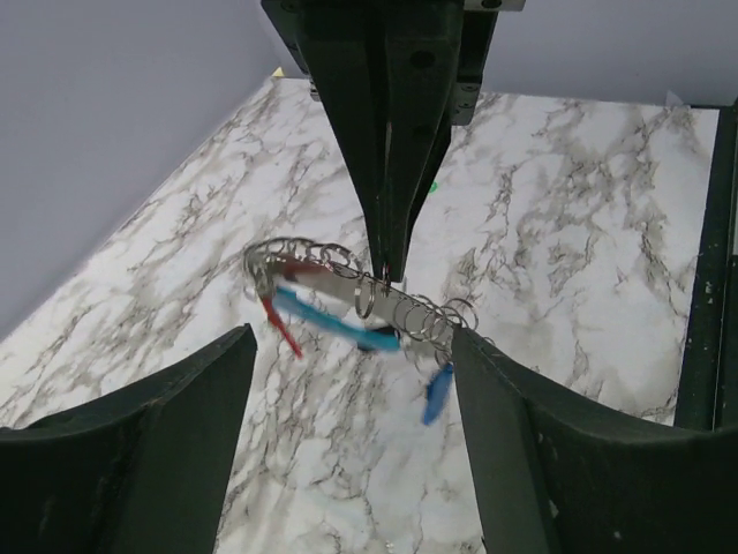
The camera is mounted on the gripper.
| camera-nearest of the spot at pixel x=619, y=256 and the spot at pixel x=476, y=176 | the spot at pixel x=619, y=256 |
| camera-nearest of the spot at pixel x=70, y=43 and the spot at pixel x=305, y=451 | the spot at pixel x=305, y=451 |
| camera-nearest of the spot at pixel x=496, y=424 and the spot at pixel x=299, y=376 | the spot at pixel x=496, y=424 |
